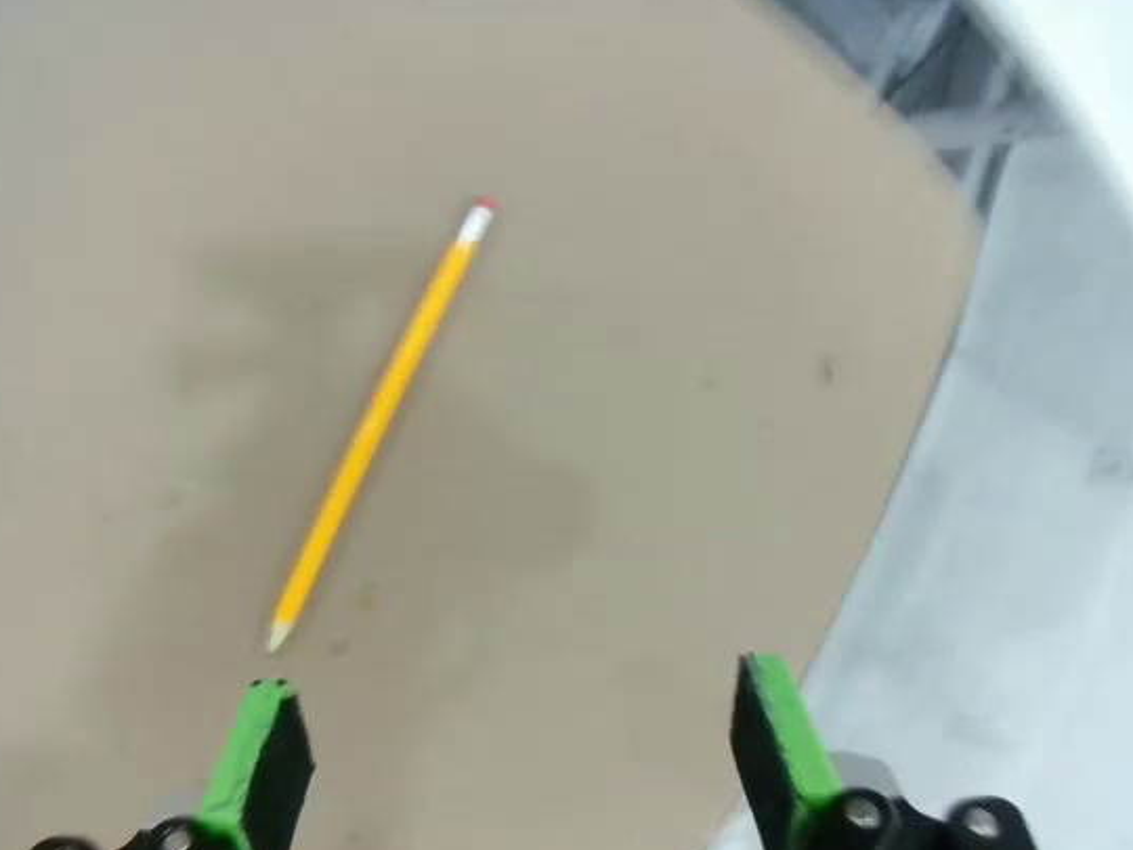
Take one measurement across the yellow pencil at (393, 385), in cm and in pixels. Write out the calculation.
Actual size ≈ 17.9 cm
Endpoints: (266, 647), (484, 200)
Size in pixels = √((484 - 266)² + (647 - 200)²) = 497 px
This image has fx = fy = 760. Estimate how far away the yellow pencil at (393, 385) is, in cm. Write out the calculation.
Distance from the camera = focal length × actual size / size in pixels = 760 × 17.9 / 497 = 27.4 cm
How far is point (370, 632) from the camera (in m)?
0.278
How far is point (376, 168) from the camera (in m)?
0.242
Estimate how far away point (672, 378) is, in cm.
29.7
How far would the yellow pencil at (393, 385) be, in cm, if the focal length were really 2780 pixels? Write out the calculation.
Distance from the camera = focal length × actual size / size in pixels = 2780 × 17.9 / 497 = 100.1 cm
